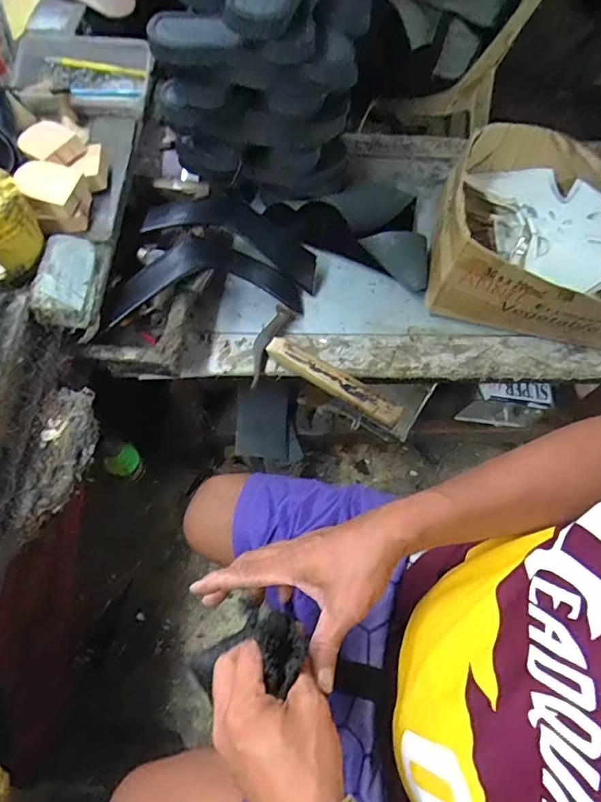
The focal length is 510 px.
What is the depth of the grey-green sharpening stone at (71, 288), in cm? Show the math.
Edges: (78, 236), (56, 327)
Real span ≈ 10.6 cm
Span in pixels = √((78 − 56)² + (327 − 236)²) = 94 px
Distance from the camera = focal length × real span ÷ span in pixels = 510 × 10.6 ÷ 94 = 57.5 cm
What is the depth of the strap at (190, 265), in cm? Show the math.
Edges: (108, 309), (300, 294)
Real span ≈ 26.6 cm
Span in pixels = √((300 − 108)² + (309 − 294)²) = 193 px
Distance from the camera = focal length × real span ÷ span in pixels = 510 × 26.6 ÷ 193 = 70.3 cm
